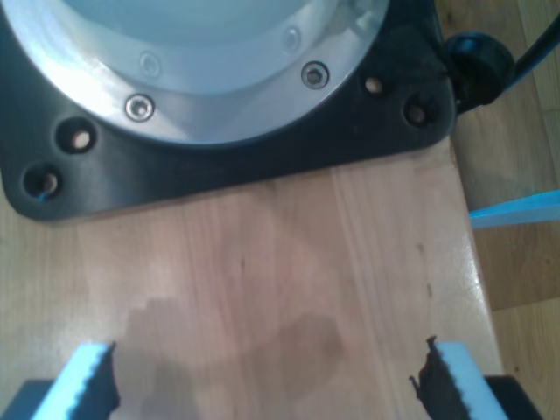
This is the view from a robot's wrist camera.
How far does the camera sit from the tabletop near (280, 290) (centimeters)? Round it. Approx. 18 cm
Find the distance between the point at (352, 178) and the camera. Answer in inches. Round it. Approx. 7 in
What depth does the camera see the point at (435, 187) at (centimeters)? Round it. Approx. 18 cm
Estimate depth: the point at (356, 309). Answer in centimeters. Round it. Approx. 18 cm
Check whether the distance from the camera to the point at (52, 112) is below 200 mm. Yes
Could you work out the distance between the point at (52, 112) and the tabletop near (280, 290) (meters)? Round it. Approx. 0.09 m
